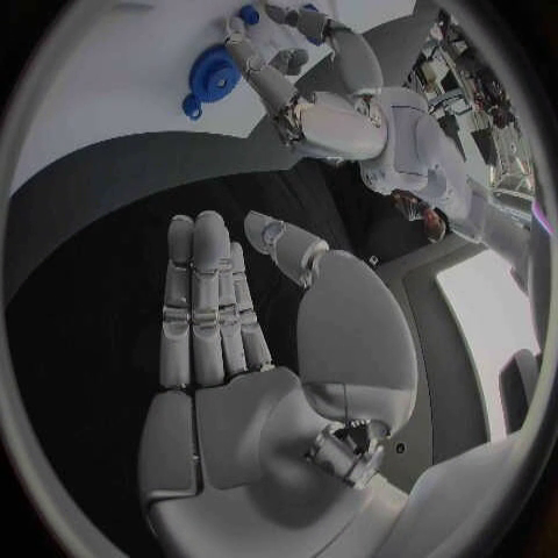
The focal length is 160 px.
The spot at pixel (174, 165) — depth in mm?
217 millimetres
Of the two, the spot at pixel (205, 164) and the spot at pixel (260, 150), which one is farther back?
the spot at pixel (260, 150)
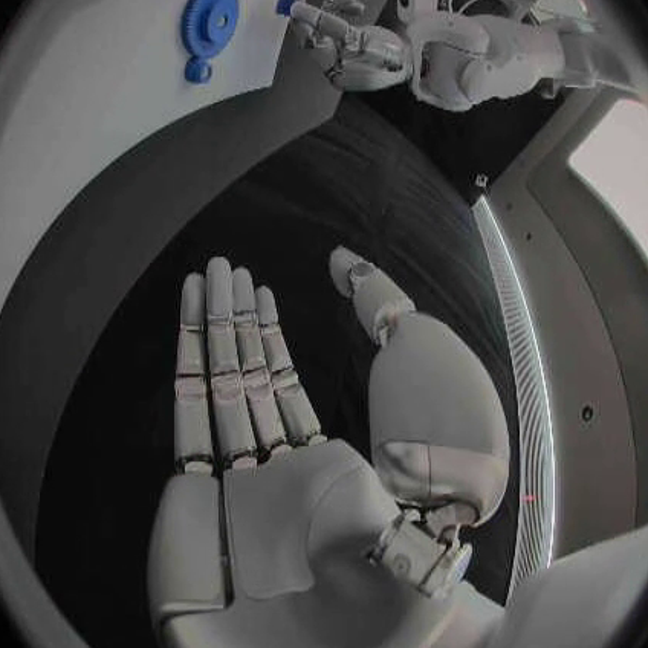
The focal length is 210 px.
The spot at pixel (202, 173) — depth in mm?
230 millimetres
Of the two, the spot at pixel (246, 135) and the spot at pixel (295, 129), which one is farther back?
the spot at pixel (295, 129)
